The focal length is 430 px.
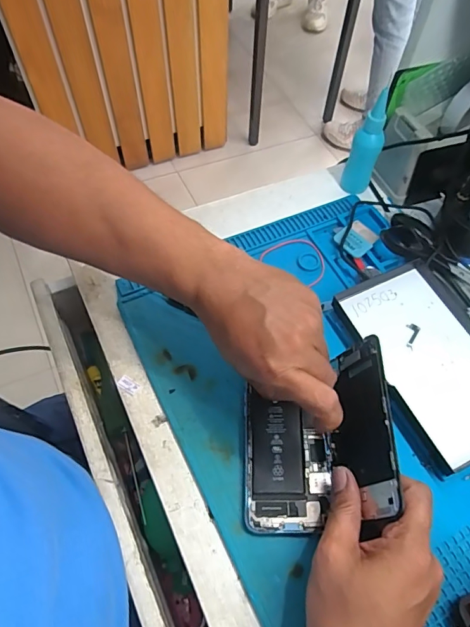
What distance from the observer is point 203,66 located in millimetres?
1500

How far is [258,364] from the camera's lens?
306mm

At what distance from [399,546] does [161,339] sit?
0.888ft

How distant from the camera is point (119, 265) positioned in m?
0.352

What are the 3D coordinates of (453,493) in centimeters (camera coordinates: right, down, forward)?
(18.8, 15.5, 35.0)

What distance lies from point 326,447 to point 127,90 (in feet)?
4.868

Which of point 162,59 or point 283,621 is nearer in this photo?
point 283,621

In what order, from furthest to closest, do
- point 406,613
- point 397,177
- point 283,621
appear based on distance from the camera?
point 397,177 > point 283,621 > point 406,613

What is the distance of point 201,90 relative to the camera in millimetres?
1560

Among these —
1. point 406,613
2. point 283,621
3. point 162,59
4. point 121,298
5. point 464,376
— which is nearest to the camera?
point 406,613

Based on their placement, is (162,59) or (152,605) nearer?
(152,605)

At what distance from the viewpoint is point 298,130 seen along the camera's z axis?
180.7 cm

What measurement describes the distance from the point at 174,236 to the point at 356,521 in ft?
0.811

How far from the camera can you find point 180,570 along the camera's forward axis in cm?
39.1

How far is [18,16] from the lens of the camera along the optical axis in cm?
141.2

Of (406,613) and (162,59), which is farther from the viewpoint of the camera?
(162,59)

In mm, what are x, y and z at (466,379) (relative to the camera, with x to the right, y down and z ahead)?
(222, 64, 397)

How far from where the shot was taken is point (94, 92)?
5.102ft

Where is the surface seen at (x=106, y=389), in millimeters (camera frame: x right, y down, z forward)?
(-143, 87, 490)

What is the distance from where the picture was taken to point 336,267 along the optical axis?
0.477m

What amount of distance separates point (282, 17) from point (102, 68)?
1.228 meters

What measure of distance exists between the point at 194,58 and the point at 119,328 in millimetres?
1331

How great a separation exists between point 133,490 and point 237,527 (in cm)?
15.4
